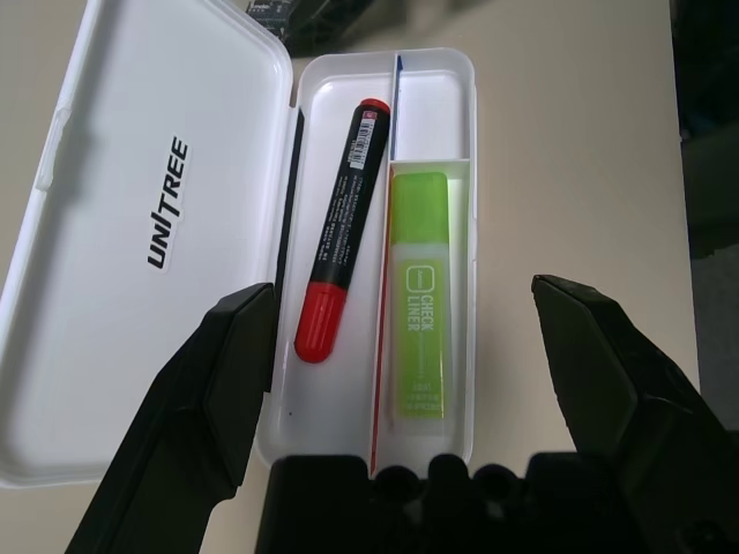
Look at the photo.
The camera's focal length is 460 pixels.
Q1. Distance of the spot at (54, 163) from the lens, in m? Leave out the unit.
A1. 0.143

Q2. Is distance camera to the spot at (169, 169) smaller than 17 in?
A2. yes

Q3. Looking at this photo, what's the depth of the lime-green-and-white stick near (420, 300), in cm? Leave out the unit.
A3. 19.0

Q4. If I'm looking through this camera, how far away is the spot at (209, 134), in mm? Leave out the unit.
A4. 193

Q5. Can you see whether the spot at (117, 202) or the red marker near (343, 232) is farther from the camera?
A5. red marker near (343, 232)

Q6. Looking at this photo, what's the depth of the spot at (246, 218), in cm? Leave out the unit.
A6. 20.3

